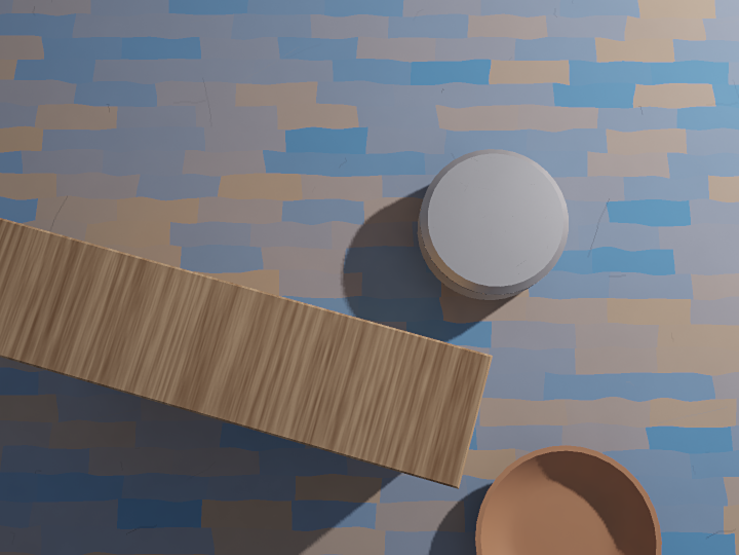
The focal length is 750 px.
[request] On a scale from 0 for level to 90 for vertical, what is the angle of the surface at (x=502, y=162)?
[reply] Roughly 0°.
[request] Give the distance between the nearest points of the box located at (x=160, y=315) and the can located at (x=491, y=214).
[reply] Roughly 4 centimeters.
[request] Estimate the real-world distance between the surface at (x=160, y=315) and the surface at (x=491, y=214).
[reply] Roughly 21 centimeters.
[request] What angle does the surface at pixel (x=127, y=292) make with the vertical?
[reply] Roughly 90°.
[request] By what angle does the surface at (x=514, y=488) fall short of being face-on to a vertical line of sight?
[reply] Roughly 36°.
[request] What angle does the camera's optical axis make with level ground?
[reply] Roughly 82°.
